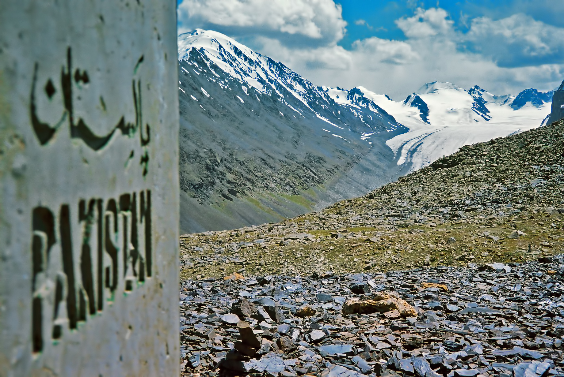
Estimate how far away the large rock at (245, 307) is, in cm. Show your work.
Endpoints: (231, 308), (256, 308)
True size ≈ 35.4 cm
Apparent size = 256 - 231 = 25 px
Focal length ≈ 440 px
Distance from the camera = focal length * true size / apparent size = 440 * 35.4 / 25 = 623.0 cm
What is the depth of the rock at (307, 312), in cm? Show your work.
Endpoints: (295, 314), (315, 310)
True size ≈ 31.1 cm
Apparent size = sqrt((315 - 295)^2 + (314 - 310)^2) = 20 px
Distance from the camera = focal length * true size / apparent size = 440 * 31.1 / 20 = 684.2 cm
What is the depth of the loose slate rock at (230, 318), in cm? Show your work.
Endpoints: (220, 320), (240, 320)
True size ≈ 28.3 cm
Apparent size = 240 - 220 = 20 px
Distance from the camera = focal length * true size / apparent size = 440 * 28.3 / 20 = 622.6 cm
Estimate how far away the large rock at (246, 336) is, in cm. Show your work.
Endpoints: (247, 322), (247, 355)
True size ≈ 36.0 cm
Apparent size = 355 - 322 = 33 px
Distance from the camera = focal length * true size / apparent size = 440 * 36.0 / 33 = 480.0 cm
